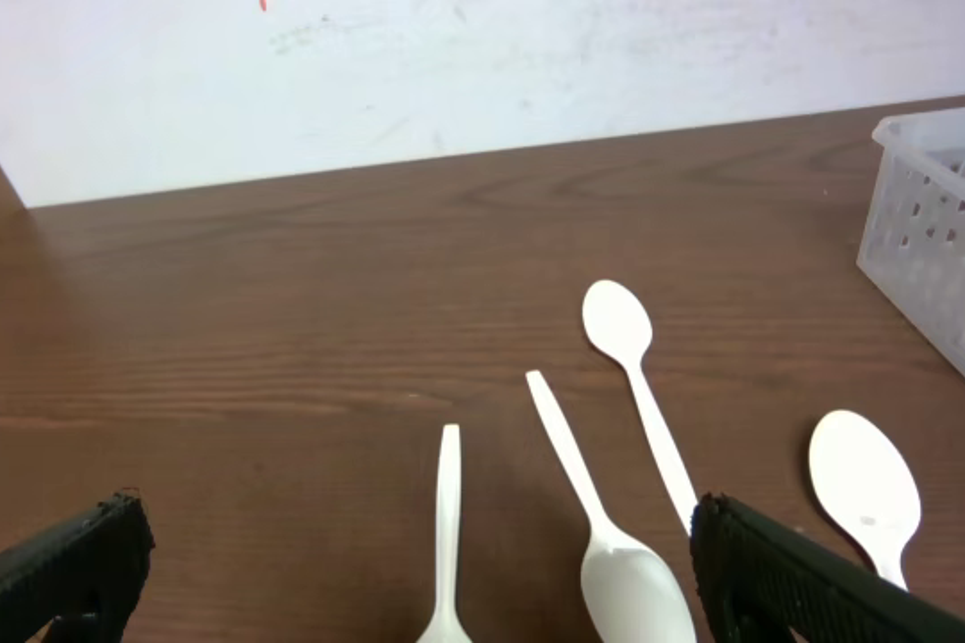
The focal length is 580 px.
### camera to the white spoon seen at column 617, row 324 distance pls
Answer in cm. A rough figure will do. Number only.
35

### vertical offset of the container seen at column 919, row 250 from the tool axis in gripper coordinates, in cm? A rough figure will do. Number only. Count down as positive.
3

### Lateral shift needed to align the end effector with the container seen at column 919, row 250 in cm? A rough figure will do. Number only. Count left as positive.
-27

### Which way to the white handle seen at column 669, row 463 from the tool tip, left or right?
right

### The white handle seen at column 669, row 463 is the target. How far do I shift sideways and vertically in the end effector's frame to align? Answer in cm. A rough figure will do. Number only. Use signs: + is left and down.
(-12, 11)

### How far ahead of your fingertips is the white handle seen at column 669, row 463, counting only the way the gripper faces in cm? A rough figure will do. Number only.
15

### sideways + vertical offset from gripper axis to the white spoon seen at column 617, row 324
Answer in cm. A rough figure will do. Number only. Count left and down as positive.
(-12, 8)

